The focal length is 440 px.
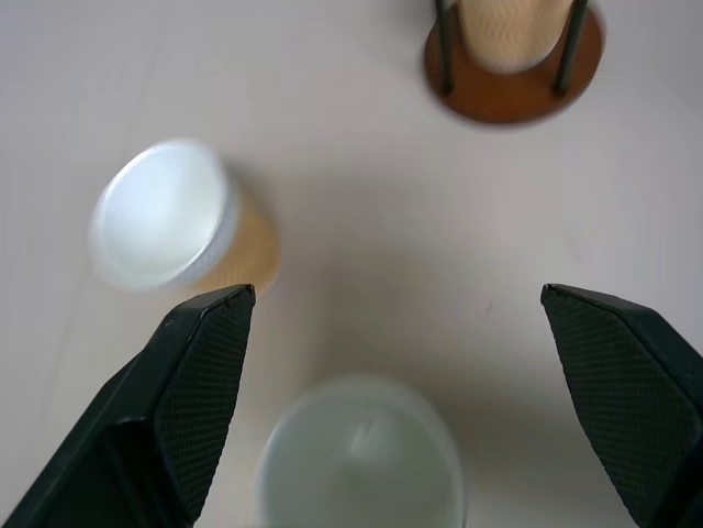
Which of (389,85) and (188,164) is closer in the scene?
(188,164)

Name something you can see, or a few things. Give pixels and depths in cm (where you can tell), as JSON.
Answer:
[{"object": "table", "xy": [363, 209]}, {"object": "cup", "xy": [515, 30], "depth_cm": 23.7}]

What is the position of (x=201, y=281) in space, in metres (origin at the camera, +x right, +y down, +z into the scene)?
(-0.074, 0.008, 0.214)

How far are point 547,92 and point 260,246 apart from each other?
193 millimetres

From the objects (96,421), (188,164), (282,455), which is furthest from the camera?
(188,164)

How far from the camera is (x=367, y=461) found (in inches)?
7.75

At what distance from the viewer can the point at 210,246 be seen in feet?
0.668

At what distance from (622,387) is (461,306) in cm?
16.2

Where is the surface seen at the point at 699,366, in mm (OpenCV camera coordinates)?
(52, 15, 63)

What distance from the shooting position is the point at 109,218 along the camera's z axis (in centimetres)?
22.5

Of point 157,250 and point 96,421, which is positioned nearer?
point 96,421

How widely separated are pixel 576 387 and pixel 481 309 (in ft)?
0.463

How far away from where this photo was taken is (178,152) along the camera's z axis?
221 mm

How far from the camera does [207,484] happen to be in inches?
2.89

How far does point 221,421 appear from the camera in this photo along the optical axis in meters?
0.080

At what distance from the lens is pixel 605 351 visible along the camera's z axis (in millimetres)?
78

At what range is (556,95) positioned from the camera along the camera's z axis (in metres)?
0.254
